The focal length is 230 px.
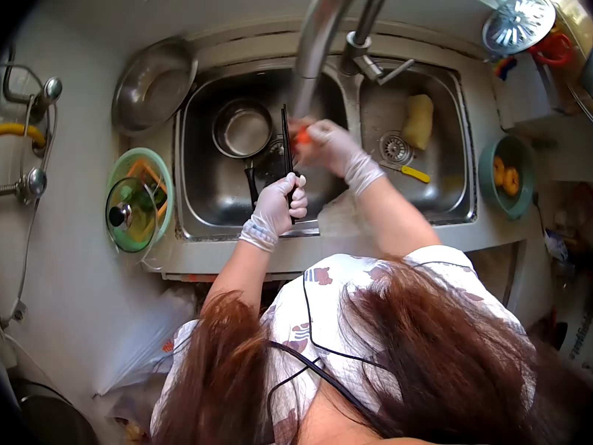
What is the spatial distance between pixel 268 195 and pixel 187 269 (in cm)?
30.1

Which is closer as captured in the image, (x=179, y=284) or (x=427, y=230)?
(x=427, y=230)

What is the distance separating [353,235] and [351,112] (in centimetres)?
28.0

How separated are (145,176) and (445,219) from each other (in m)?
0.73

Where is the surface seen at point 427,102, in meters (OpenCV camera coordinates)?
(0.393, -0.364, 0.534)

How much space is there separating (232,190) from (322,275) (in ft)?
1.39

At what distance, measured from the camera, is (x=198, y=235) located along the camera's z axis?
0.51m

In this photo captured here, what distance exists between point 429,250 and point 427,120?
18.55 inches

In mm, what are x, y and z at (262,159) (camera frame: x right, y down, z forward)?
(-99, -184, 644)

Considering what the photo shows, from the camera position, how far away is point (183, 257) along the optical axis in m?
0.51

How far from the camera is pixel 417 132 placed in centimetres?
56.6

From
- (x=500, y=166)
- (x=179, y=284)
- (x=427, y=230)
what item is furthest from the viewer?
(x=179, y=284)

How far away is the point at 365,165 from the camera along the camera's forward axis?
0.37 m

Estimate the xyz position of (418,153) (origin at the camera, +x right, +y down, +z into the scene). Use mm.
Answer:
(379, -215, 616)

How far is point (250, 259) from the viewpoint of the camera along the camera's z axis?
1.199ft

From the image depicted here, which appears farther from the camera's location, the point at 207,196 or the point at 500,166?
the point at 207,196

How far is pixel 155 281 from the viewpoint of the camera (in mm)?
554

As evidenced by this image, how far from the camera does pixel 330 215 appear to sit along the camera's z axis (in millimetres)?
488

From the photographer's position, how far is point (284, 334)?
0.23 metres

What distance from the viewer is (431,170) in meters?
0.59

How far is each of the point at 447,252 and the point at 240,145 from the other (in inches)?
23.91

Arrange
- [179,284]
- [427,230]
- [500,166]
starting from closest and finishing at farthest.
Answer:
1. [427,230]
2. [500,166]
3. [179,284]
